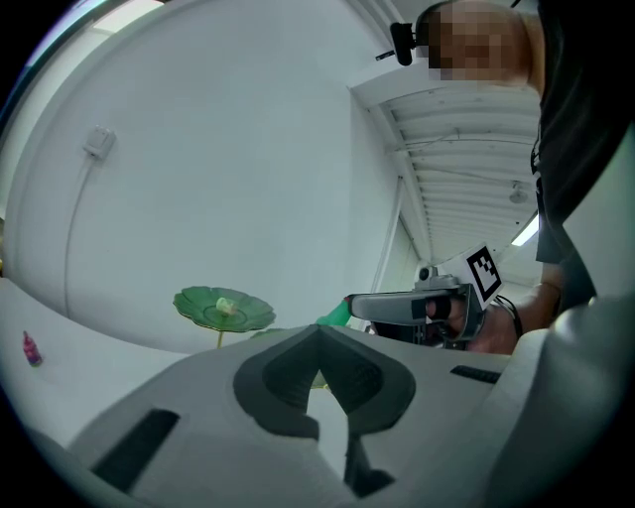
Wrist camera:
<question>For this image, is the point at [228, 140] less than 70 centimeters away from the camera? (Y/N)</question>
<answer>Y</answer>
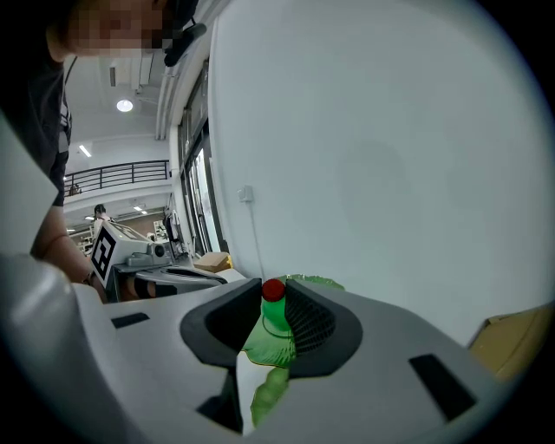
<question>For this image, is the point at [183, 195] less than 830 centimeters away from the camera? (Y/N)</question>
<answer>Y</answer>
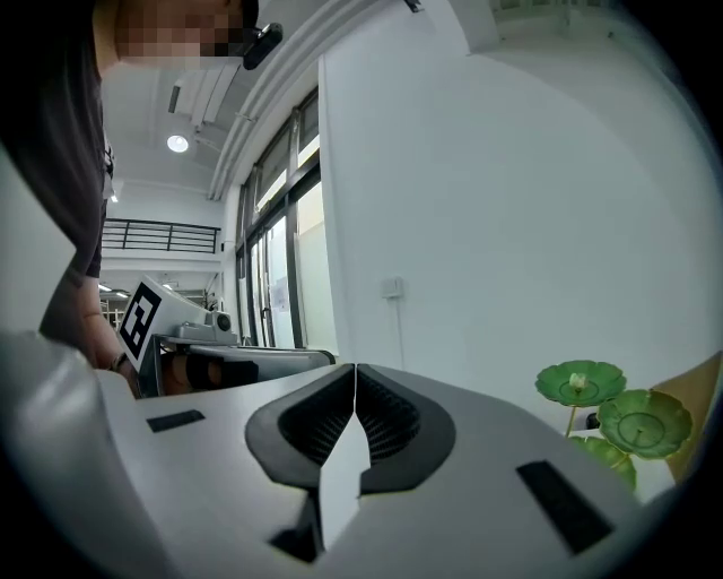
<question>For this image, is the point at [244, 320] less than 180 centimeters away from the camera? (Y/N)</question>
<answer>N</answer>
